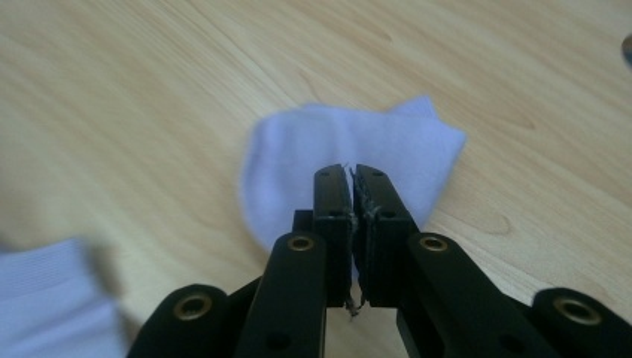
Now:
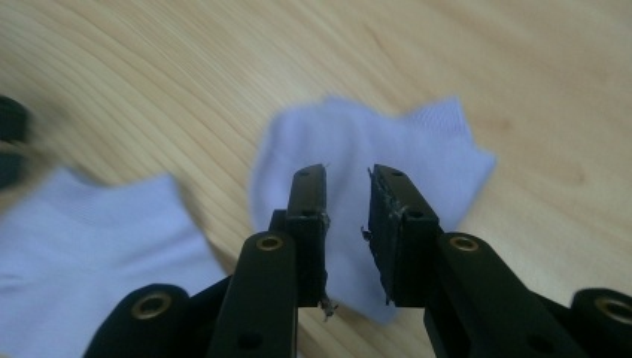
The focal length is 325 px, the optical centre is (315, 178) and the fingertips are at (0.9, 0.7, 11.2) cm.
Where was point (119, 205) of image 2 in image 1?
[19, 274]
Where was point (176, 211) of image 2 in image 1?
[79, 279]
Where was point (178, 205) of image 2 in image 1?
[81, 273]
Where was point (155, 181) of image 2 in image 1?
[59, 247]
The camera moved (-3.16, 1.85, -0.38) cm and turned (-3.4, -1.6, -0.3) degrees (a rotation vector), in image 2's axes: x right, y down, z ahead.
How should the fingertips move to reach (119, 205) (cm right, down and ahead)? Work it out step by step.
In image 1: (19, 274)
Lens distortion: small
With the camera's turn undone = (19, 274) rotated by (3.4, 1.6, 0.3) degrees = (39, 250)
Parallax in x = 39 - 119 = -80 px
Pixels from centre = 39 - 315 = -276 px
Depth = (focal length · move right - pixels from centre · move ahead) / parallax = (325 · (-3.16) - (-276) · (-0.38)) / (-80) = (-1027 - 104.88) / (-80) = -1131.88 / (-80) = 14.1 cm
Right of the camera = (x - centre x) · depth / focal length = (119 - 315) · 14.1 / 325 = -8.5 cm
Down from the camera = (y - centre y) · depth / focal length = (205 - 178) · 14.1 / 325 = 1.2 cm
From the fingertips = (right, down, depth) - fingertips = (-8.5, 1.2, 14.1) - (0.9, 0.7, 11.2) = (-9.4, 0.5, 2.9) cm
Would closing now pinch that exact spot? no
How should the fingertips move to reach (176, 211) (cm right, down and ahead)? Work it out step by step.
In image 1: (79, 279)
Lens distortion: small
With the camera's turn undone = (79, 279) rotated by (3.4, 1.6, 0.3) degrees = (96, 255)
Parallax in x = 96 - 176 = -80 px
Pixels from centre = 96 - 315 = -219 px
Depth = (focal length · move right - pixels from centre · move ahead) / parallax = (325 · (-3.16) - (-219) · (-0.38)) / (-80) = (-1027 - 83.22) / (-80) = -1110.22 / (-80) = 13.9 cm
Right of the camera = (x - centre x) · depth / focal length = (176 - 315) · 13.9 / 325 = -5.9 cm
Down from the camera = (y - centre y) · depth / focal length = (211 - 178) · 13.9 / 325 = 1.4 cm
From the fingertips = (right, down, depth) - fingertips = (-5.9, 1.4, 13.9) - (0.9, 0.7, 11.2) = (-6.8, 0.7, 2.7) cm
Would closing now pinch that exact spot? no
